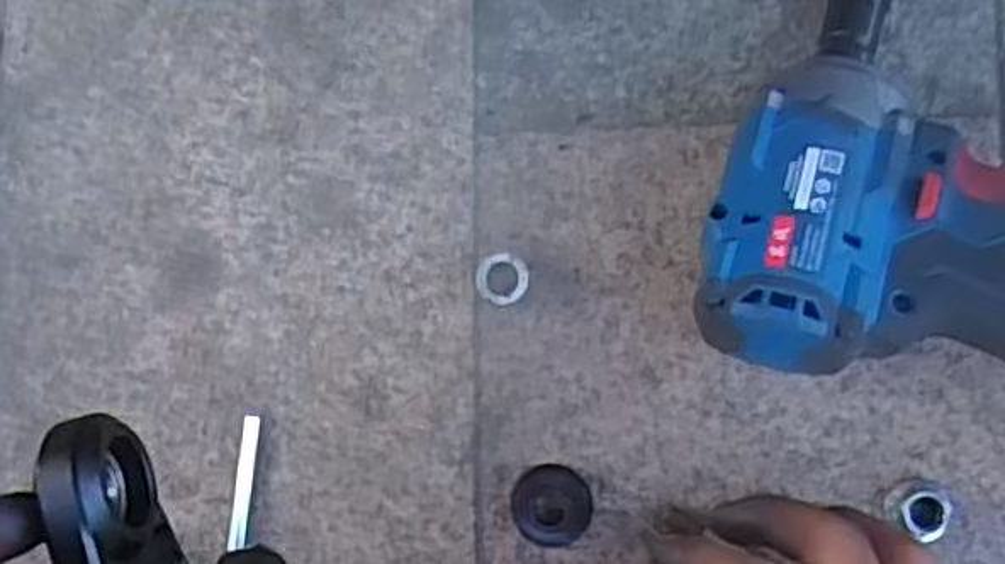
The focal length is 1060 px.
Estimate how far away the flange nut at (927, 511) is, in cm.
38.8
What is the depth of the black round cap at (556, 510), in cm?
40.5
